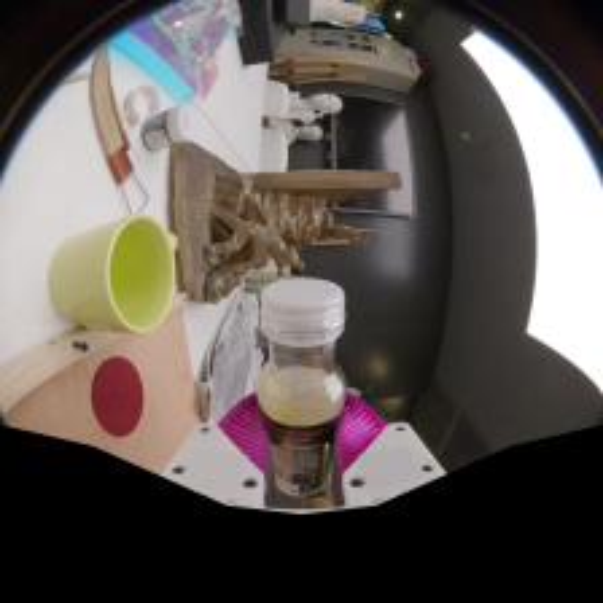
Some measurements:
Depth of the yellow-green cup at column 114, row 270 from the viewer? 0.15 m
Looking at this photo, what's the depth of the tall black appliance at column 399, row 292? 2.48 m
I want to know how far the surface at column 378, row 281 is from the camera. 2.45 m
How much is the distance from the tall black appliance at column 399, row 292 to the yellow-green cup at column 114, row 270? 2.64 m
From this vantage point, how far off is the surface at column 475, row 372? 1.89 m
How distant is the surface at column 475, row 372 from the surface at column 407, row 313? 1.08 m
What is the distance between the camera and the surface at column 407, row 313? 2.54 m
